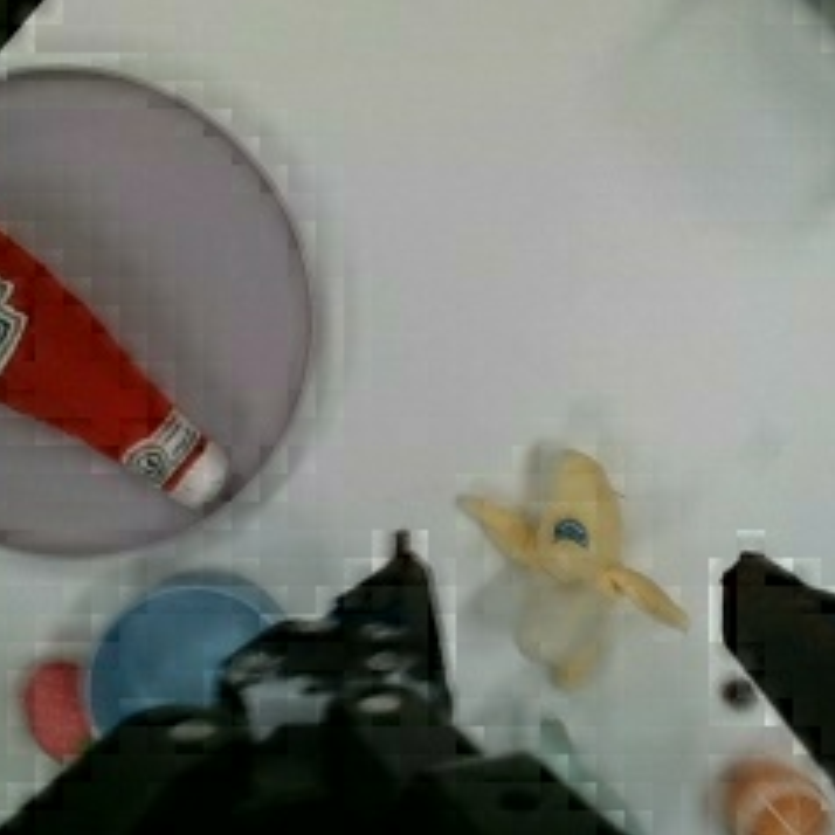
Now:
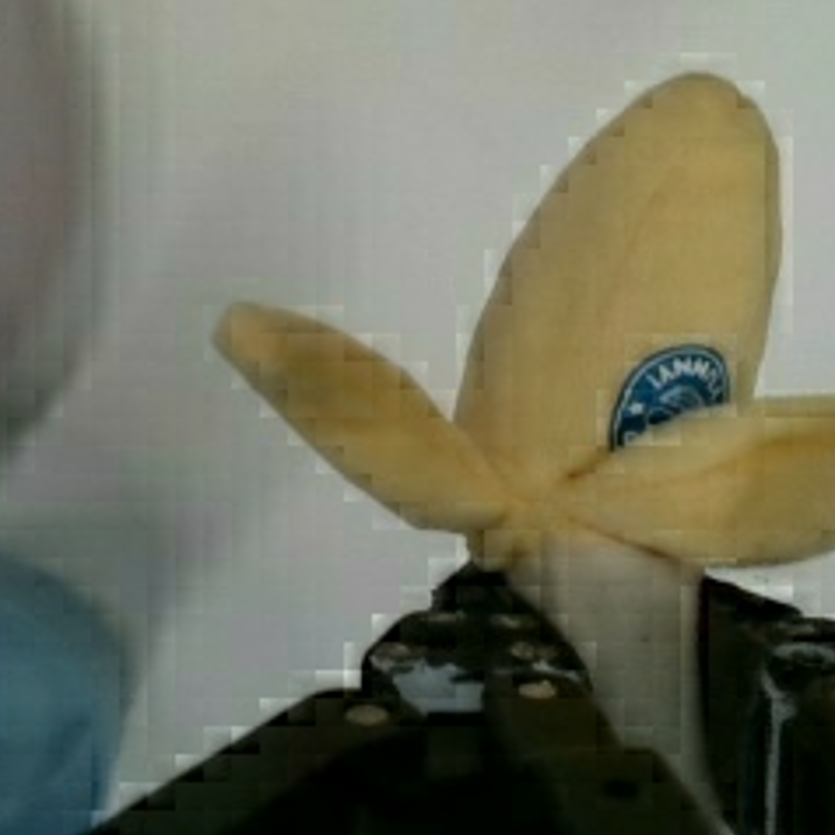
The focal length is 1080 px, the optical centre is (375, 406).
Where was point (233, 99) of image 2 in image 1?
[172, 44]
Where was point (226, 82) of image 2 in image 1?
[169, 33]
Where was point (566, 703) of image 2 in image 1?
on the gripper
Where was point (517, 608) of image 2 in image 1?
on the gripper
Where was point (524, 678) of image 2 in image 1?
on the gripper
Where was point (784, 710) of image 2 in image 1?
on the gripper
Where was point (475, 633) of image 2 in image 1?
on the gripper
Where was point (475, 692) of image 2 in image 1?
on the gripper
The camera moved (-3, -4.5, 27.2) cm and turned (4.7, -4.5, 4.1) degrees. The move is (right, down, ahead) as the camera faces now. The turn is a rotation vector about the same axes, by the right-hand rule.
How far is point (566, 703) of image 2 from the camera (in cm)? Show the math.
In image 1: it moves with the camera, so can't triangulate
Depth by eye ~ 11.3 cm
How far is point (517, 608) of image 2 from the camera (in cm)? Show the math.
In image 1: it moves with the camera, so can't triangulate
Depth by eye ~ 14.2 cm
